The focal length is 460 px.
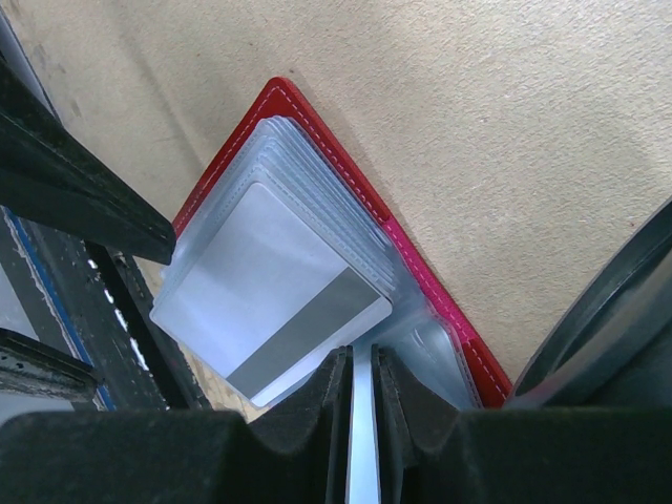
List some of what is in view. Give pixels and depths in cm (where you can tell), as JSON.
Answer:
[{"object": "thin pale card", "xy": [361, 442]}, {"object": "striped card", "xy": [274, 295], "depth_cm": 14.7}, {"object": "counter", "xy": [546, 105], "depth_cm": 10.6}]

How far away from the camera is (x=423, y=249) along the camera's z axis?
0.447 ft

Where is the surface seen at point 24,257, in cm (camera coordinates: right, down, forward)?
(-19.8, 0.4, 30.3)

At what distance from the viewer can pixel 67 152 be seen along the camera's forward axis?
126 mm

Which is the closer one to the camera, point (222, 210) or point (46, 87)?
point (222, 210)

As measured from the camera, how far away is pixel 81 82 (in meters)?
0.226

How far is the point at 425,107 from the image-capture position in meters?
0.125

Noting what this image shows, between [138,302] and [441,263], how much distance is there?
18.6 cm

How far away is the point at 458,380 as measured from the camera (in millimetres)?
134

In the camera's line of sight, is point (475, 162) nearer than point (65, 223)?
Yes

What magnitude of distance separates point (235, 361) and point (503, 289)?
0.101 m

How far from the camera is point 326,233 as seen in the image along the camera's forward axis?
0.130 meters

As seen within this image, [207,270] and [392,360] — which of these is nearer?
[392,360]

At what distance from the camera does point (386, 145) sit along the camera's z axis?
0.135m

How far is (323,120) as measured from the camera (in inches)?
5.75

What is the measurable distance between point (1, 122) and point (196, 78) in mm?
75

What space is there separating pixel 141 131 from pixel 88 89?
0.043m

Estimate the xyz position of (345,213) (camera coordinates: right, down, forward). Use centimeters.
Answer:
(0.3, -1.1, 13.6)
